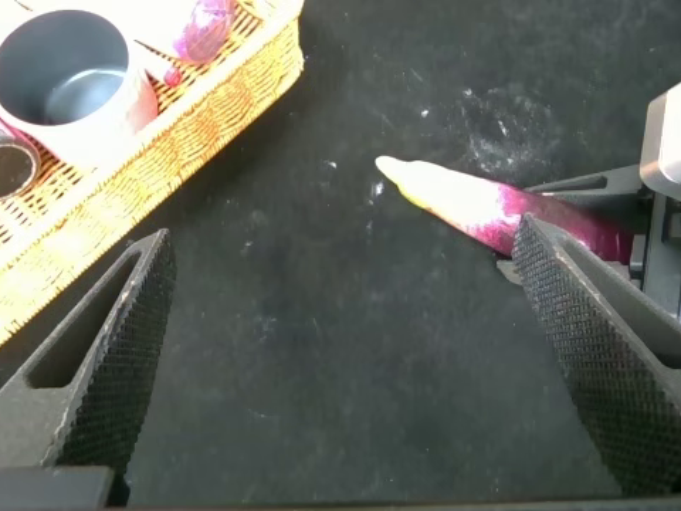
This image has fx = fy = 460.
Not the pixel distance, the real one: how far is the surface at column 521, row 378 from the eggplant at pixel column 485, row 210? approximately 104 millimetres
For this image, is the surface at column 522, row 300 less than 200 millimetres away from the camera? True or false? false
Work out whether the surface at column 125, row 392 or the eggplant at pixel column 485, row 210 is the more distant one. the eggplant at pixel column 485, row 210
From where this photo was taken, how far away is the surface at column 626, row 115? approximately 341 millimetres
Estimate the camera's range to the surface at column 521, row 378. approximately 288 millimetres
